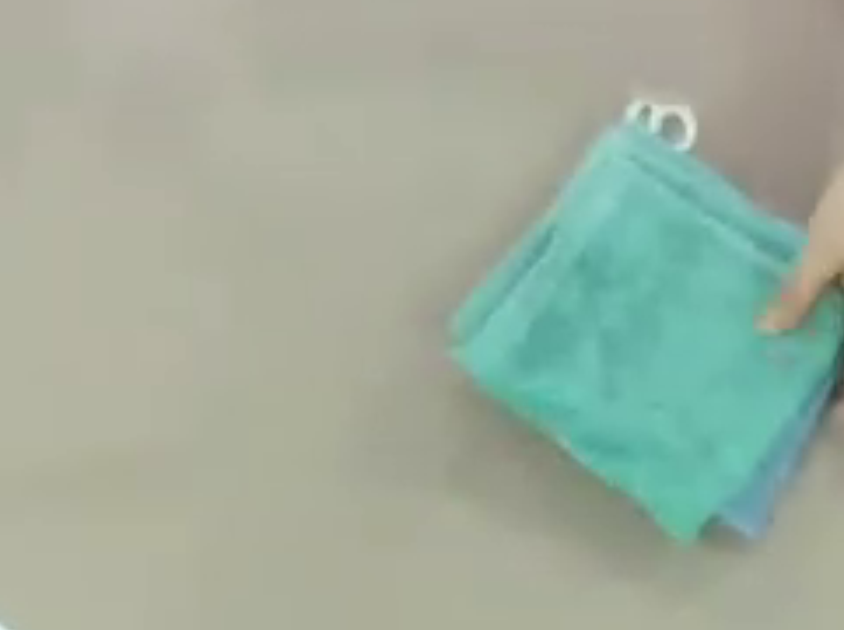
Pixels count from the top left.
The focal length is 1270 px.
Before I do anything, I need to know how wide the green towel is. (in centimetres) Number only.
17.8
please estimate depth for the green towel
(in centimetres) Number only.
67.0
